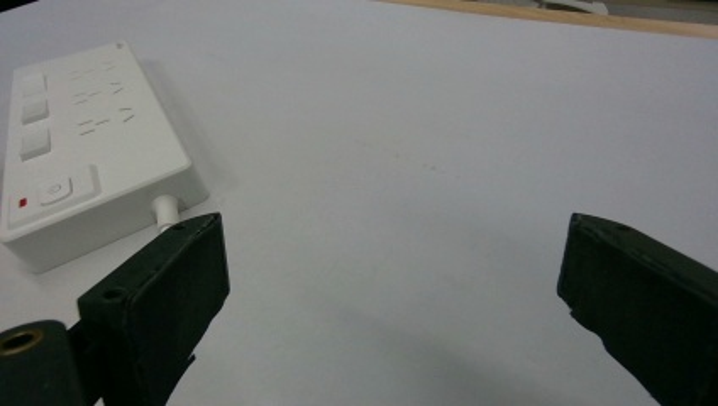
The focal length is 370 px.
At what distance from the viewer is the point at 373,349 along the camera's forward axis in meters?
0.138

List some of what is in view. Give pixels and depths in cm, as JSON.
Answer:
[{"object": "strip", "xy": [75, 142], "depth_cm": 20.7}]

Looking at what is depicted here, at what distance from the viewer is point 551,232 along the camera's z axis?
170mm

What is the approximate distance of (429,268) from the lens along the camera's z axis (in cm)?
16.1

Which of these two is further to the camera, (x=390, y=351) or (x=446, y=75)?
(x=446, y=75)

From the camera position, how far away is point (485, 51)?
0.304m

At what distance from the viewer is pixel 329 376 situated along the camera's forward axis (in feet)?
0.435

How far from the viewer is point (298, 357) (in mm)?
138

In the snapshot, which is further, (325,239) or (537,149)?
(537,149)

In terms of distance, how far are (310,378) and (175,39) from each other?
37.4cm

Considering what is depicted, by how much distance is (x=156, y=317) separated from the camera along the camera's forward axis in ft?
0.212

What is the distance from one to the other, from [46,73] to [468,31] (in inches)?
13.70

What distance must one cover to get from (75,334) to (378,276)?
4.56 inches

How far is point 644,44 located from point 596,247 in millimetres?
312

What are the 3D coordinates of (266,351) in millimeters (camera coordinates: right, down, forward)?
(-35, 57, 141)

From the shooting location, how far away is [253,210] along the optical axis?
193 mm

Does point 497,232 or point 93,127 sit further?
point 93,127

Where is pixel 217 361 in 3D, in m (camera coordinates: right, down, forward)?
(-0.053, 0.060, 0.139)
